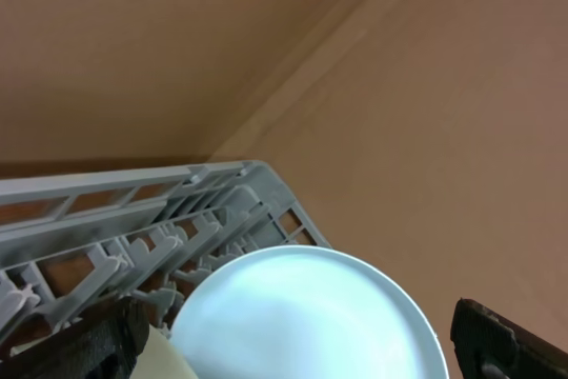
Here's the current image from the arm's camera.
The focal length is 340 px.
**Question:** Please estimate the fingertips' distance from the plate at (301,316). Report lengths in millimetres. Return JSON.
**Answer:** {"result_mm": 147}

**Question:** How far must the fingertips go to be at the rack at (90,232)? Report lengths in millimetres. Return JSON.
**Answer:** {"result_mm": 230}

